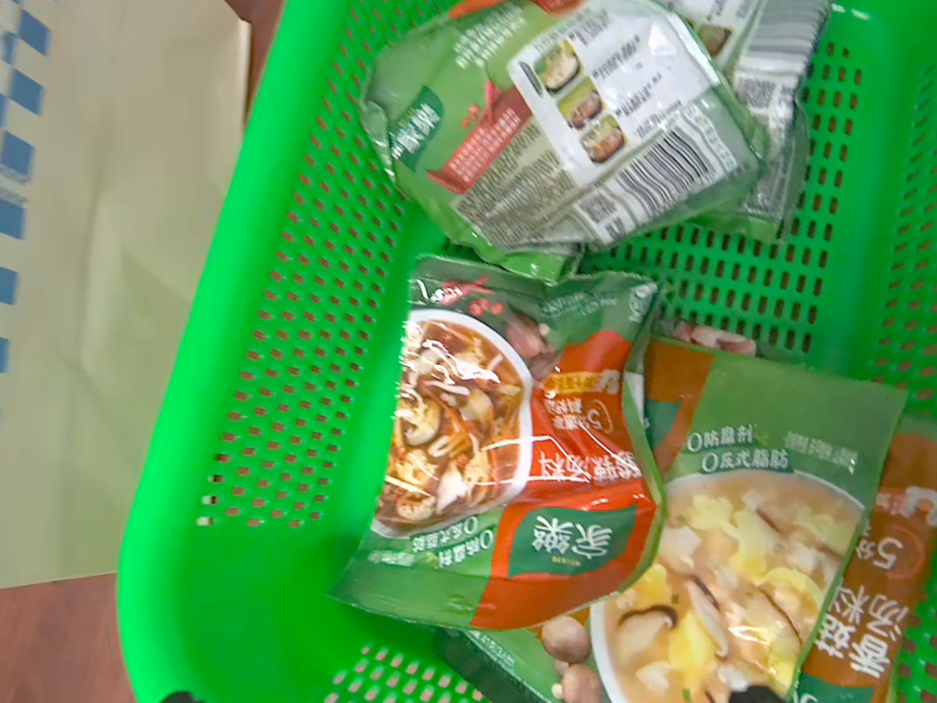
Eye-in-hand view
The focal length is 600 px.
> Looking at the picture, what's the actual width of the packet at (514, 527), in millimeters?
105
